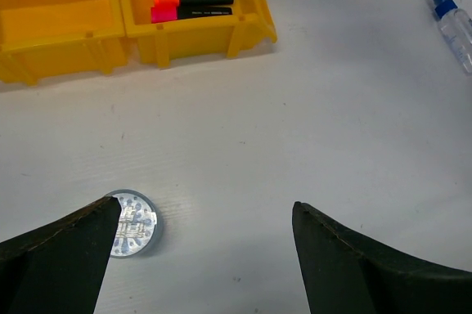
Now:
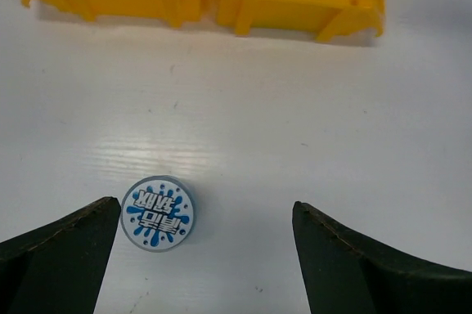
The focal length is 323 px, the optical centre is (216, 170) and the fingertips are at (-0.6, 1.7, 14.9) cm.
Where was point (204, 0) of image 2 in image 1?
[125, 44]
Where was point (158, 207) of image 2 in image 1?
[121, 217]
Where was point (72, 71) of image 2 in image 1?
[25, 130]
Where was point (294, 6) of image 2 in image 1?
[197, 32]
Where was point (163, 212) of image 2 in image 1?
[126, 220]
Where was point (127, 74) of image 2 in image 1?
[74, 121]
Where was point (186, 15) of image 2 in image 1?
[113, 61]
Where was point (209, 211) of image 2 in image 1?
[171, 216]
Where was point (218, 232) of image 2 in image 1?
[183, 233]
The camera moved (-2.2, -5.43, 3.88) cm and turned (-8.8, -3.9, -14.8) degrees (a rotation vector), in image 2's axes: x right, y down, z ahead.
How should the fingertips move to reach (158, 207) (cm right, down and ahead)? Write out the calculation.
In image 1: (121, 217)
Lens distortion: small
Corrected for the turn = (121, 217) rotated by (8.8, 3.9, 14.8) degrees = (142, 145)
Disparity in y = 145 - 207 = -62 px
Pixels from centre = 145 - 170 = -25 px
Depth = (focal length * move down - pixels from centre * move ahead) / disparity = (323 * (-5.43) - (-25) * 3.88) / (-62) = (-1753.89 - (-97)) / (-62) = -1656.89 / (-62) = 26.7 cm
Right of the camera = (x - centre x) * depth / focal length = (158 - 216) * 26.7 / 323 = -4.8 cm
Down from the camera = (y - centre y) * depth / focal length = (207 - 170) * 26.7 / 323 = 3.1 cm
From the fingertips = (right, down, depth) - fingertips = (-4.8, 3.1, 26.7) - (-0.6, 1.7, 14.9) = (-4.2, 1.4, 11.8) cm
Between the fingers? no
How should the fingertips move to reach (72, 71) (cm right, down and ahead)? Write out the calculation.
In image 1: (25, 130)
Lens distortion: small
Corrected for the turn = (25, 130) rotated by (8.8, 3.9, 14.8) degrees = (69, 35)
Disparity in y = 35 - 71 = -36 px
Pixels from centre = 35 - 170 = -135 px
Depth = (focal length * move down - pixels from centre * move ahead) / disparity = (323 * (-5.43) - (-135) * 3.88) / (-36) = (-1753.89 - (-523.8)) / (-36) = -1230.09 / (-36) = 34.2 cm
Right of the camera ≈ -15.5 cm
Down from the camera ≈ -10.6 cm
From the fingertips = (right, down, depth) - fingertips = (-15.5, -10.6, 34.2) - (-0.6, 1.7, 14.9) = (-14.9, -12.3, 19.3) cm
Between the fingers? no
